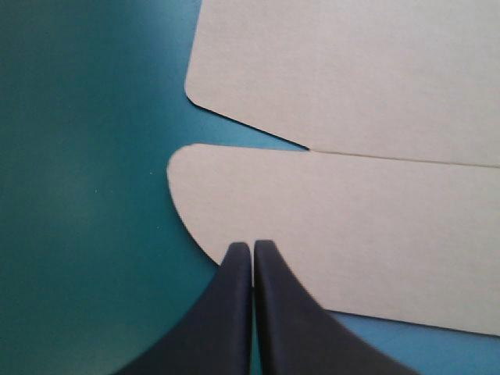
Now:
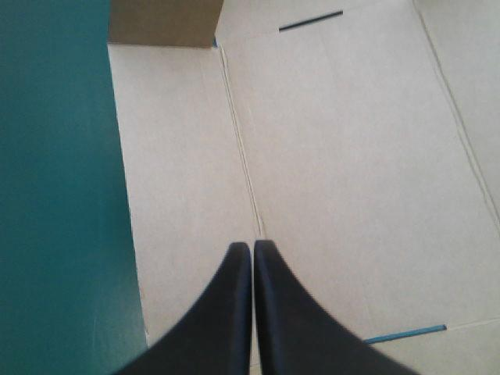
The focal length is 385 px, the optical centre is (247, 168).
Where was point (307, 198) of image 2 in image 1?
[261, 100]
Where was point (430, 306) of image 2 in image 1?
[404, 202]
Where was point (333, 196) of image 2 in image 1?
[290, 97]
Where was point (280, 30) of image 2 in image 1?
out of view
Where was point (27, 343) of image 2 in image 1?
out of view
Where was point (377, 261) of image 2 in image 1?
[341, 158]
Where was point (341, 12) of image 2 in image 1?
out of view
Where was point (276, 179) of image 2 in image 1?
[227, 83]
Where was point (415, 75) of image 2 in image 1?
out of view
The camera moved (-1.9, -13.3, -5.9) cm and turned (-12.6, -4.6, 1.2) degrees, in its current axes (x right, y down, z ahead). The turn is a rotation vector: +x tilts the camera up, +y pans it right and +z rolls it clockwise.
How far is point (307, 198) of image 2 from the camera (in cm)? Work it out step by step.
Same point in image 1: (261, 100)
Lens distortion: small
Without the rotation = (261, 100) rotated by (12.6, 4.6, -1.2) degrees = (292, 6)
Parallax in y = 6 - 198 = -192 px
Pixels from centre = 6 - 168 = -162 px
Depth = (focal length * move down - pixels from centre * move ahead) / parallax = (385 * (-13.3) - (-162) * (-5.9)) / (-192) = (-5120.5 - 955.8) / (-192) = -6076.3 / (-192) = 31.6 cm
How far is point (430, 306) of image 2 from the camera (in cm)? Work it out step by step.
Same point in image 1: (404, 202)
Lens distortion: small
Without the rotation = (404, 202) rotated by (12.6, 4.6, -1.2) degrees = (442, 113)
Parallax in y = 113 - 306 = -193 px
Pixels from centre = 113 - 168 = -55 px
Depth = (focal length * move down - pixels from centre * move ahead) / parallax = (385 * (-13.3) - (-55) * (-5.9)) / (-193) = (-5120.5 - 324.5) / (-193) = -5445 / (-193) = 28.2 cm
